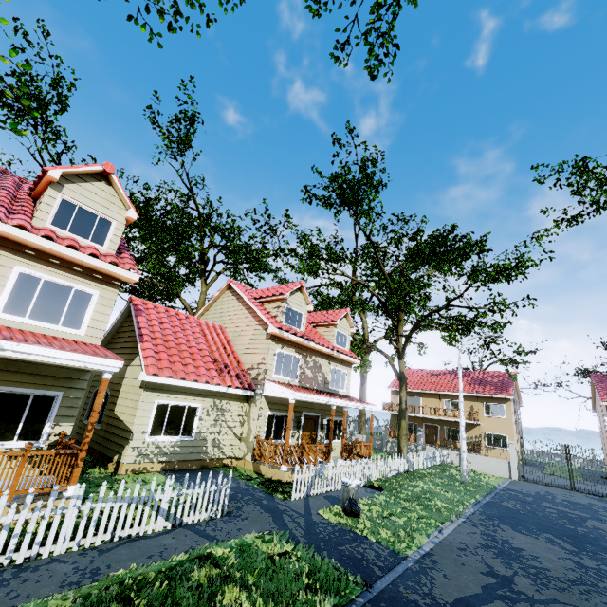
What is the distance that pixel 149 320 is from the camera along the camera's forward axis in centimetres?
1330

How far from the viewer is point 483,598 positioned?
5984 millimetres

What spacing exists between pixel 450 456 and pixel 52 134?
3523 cm

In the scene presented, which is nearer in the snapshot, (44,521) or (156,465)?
(44,521)

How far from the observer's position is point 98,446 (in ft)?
38.4

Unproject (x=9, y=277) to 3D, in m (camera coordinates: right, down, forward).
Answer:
(-7.57, -0.67, 7.83)

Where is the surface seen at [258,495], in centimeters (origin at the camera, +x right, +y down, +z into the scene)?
(-150, 639, 1010)

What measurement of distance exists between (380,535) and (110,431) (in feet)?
33.0

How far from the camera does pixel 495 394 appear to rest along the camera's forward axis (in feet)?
105

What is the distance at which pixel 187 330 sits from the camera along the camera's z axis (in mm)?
14523

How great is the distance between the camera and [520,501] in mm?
15047

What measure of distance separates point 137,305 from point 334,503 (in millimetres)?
11233

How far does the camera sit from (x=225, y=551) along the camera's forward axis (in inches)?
239

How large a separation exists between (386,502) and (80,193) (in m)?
14.8

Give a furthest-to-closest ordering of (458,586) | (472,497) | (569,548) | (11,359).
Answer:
1. (472,497)
2. (569,548)
3. (11,359)
4. (458,586)

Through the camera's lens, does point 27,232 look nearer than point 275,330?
Yes

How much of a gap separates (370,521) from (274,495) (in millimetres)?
3274

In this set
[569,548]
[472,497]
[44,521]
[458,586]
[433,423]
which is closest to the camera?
[44,521]

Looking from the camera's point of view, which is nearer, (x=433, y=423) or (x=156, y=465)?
(x=156, y=465)

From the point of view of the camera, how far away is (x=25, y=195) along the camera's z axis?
967 centimetres

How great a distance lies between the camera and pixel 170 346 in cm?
1266

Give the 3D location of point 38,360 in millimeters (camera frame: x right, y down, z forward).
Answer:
(-6182, 1338, 7078)

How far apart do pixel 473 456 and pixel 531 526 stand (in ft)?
46.5
